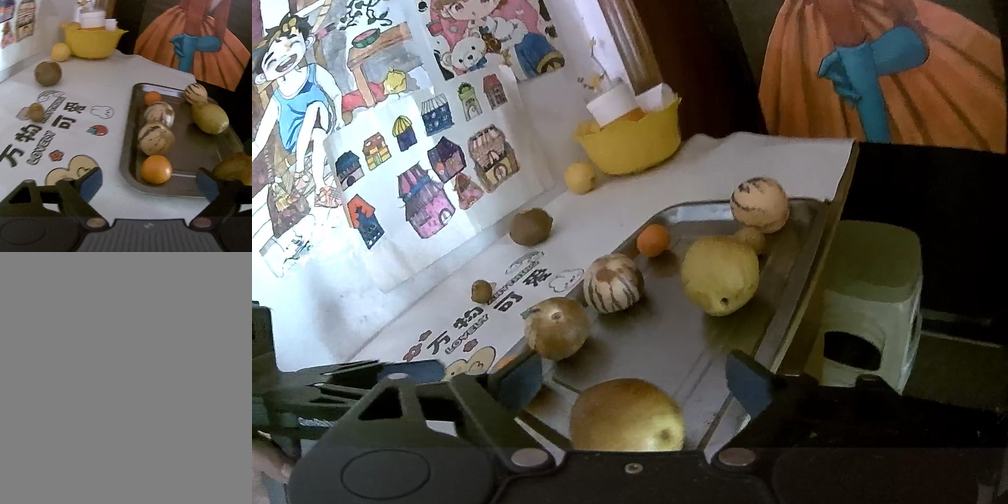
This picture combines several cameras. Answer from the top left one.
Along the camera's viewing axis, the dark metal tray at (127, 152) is 22.5cm out.
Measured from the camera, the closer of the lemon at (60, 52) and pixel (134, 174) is pixel (134, 174).
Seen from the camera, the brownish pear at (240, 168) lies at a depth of 18.1cm.
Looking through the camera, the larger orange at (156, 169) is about 19.3cm away.
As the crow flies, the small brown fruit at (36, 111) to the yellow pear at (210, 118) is 27.9cm.
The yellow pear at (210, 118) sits 28.3cm from the camera.
